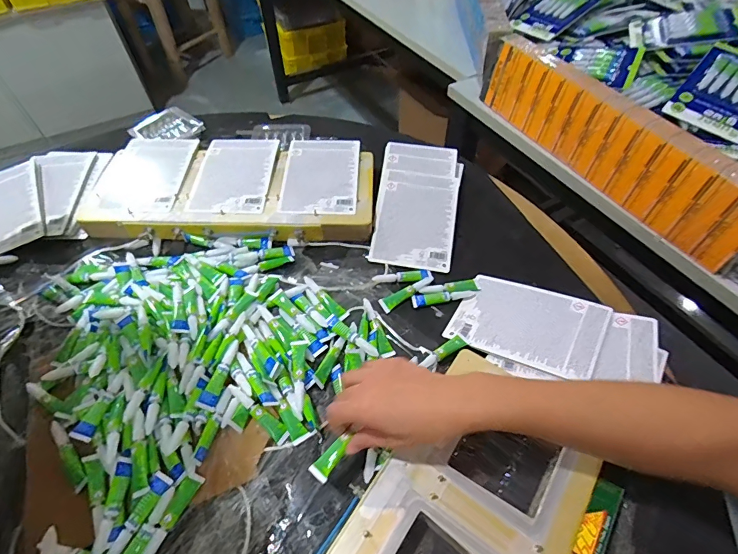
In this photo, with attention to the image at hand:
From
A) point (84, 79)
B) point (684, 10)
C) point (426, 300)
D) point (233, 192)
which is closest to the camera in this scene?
point (426, 300)

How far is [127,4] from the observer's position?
2176mm

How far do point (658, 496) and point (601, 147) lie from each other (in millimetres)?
492

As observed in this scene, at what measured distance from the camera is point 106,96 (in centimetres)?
204.5

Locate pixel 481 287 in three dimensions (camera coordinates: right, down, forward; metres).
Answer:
(0.152, 0.015, 0.561)

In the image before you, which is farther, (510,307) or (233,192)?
(233,192)

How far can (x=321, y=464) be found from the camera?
390 mm

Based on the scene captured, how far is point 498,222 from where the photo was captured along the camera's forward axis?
2.113 feet

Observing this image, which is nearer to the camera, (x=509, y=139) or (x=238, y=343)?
(x=238, y=343)

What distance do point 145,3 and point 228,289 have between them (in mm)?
2396

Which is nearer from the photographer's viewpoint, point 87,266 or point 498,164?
point 87,266

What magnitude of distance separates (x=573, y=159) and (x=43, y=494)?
831 millimetres

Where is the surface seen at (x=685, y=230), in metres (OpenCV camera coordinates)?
(0.438, -0.065, 0.574)

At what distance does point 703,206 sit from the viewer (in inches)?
21.57

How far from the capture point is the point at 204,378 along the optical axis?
0.46m

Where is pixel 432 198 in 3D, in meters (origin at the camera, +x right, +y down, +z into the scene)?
(0.098, -0.121, 0.640)

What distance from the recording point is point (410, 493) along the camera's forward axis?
38.3 cm

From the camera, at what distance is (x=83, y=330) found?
1.682 ft

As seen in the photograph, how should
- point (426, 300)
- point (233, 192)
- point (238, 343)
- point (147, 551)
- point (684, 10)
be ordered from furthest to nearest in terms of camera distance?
point (684, 10) > point (233, 192) > point (426, 300) > point (238, 343) > point (147, 551)

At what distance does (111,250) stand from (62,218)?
0.310 feet

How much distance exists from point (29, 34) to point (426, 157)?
2.05 meters

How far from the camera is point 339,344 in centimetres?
50.6

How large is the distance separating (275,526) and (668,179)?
64.6 centimetres
